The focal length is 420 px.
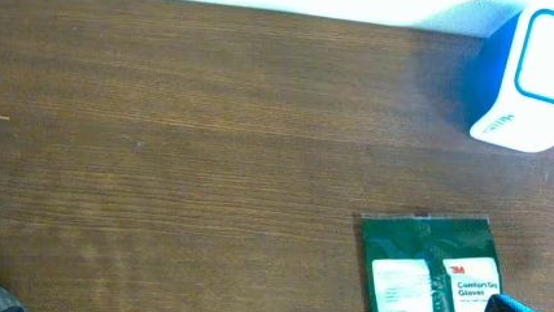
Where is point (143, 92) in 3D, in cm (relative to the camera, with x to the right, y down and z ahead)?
(-13.3, -6.2, 41.4)

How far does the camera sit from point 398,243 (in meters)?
0.409

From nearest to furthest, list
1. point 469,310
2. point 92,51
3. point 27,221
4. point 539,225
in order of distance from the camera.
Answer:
point 27,221, point 469,310, point 92,51, point 539,225

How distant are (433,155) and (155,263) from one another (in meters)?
0.304

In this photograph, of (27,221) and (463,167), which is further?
(463,167)

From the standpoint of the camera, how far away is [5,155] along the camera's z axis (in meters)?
0.367

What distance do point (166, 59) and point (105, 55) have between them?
6.1cm

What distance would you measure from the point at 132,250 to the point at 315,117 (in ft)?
0.732

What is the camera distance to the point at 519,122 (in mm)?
435

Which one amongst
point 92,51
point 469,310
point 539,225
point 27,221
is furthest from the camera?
point 539,225

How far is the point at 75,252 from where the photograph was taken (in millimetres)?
351

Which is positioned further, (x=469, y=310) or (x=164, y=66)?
(x=164, y=66)

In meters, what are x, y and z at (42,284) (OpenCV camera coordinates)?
(-0.199, 0.108, 0.337)

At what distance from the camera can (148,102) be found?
1.352 feet

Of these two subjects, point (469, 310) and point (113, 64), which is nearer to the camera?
point (469, 310)

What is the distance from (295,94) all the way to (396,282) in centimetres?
21.1

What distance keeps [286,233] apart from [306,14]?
24.8 centimetres

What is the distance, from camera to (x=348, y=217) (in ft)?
1.358

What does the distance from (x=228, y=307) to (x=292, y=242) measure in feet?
0.273

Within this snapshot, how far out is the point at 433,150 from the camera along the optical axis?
45.9cm

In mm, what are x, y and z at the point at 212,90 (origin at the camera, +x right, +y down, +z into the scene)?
(-67, -66, 431)

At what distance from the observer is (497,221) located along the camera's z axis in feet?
1.464

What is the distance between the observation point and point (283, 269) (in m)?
0.384
